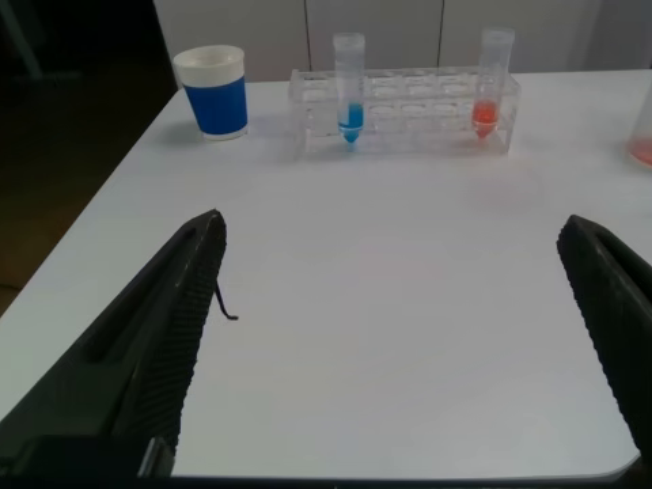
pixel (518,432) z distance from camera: 24.3 cm
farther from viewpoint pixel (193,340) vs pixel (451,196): pixel (451,196)
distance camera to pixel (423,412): 25.7 cm
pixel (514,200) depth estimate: 40.6 cm
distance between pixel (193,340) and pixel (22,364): 27.9 cm
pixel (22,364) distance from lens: 30.3 cm
